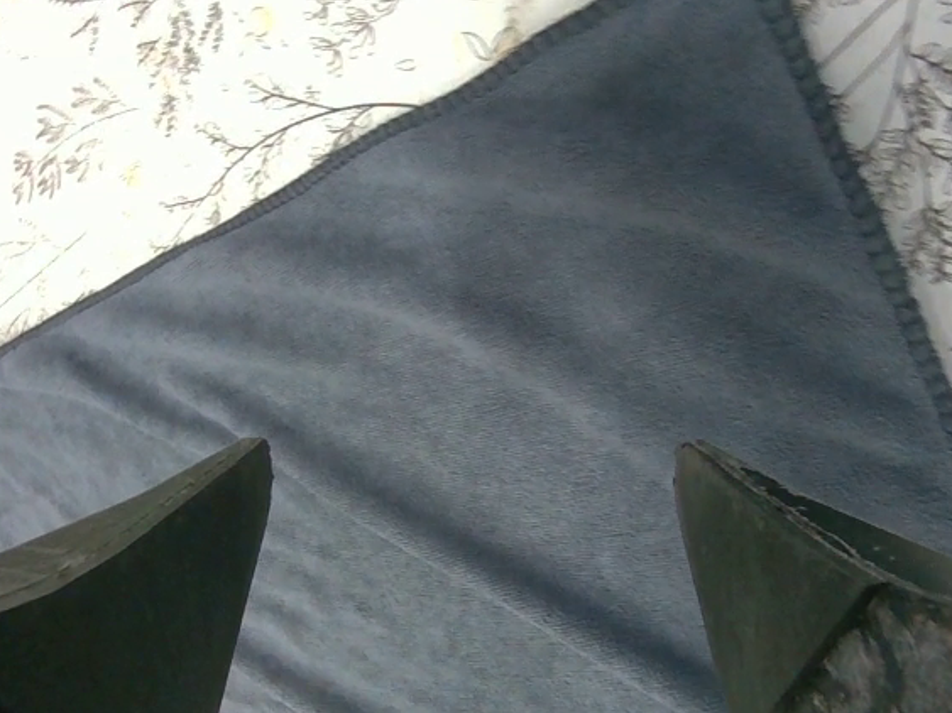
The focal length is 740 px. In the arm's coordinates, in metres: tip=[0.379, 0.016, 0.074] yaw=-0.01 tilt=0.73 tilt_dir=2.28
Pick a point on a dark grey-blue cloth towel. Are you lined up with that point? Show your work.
Dark grey-blue cloth towel: pixel (560, 286)
Going straight down, the gripper lands at: (603, 348)
Offset right in the picture: about -0.014 m
Offset up in the picture: about 0.017 m
Picture right, in the arm's axes = (cos(yaw), sin(yaw)) = (cos(-0.01), sin(-0.01)) = (1.000, -0.010)
Picture up, in the arm's axes = (-sin(yaw), cos(yaw)) = (0.010, 1.000)
Move = offset right * picture right + offset up * picture up = -0.014 * (1.000, -0.010) + 0.017 * (0.010, 1.000) = (-0.014, 0.017) m
New position = tip + move = (0.379, 0.016) + (-0.014, 0.017) = (0.365, 0.033) m
Length of the move = sqrt((-0.014)^2 + 0.017^2) = 0.022 m
Lined up (within 0.02 m)? 0.022 >= 0.02, so no
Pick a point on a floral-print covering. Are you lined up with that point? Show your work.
Floral-print covering: pixel (27, 110)
Going straight down, the gripper lands at: (603, 348)
Offset right in the picture: about -0.266 m
Offset up in the picture: about 0.062 m
Picture right, in the arm's axes = (cos(yaw), sin(yaw)) = (cos(-0.01), sin(-0.01)) = (1.000, -0.010)
Picture up, in the arm's axes = (-sin(yaw), cos(yaw)) = (0.010, 1.000)
Move = offset right * picture right + offset up * picture up = -0.266 * (1.000, -0.010) + 0.062 * (0.010, 1.000) = (-0.265, 0.065) m
New position = tip + move = (0.379, 0.016) + (-0.265, 0.065) = (0.114, 0.081) m
Length of the move = sqrt((-0.265)^2 + 0.065^2) = 0.273 m
Lined up (within 0.02 m)? 0.273 >= 0.02, so no
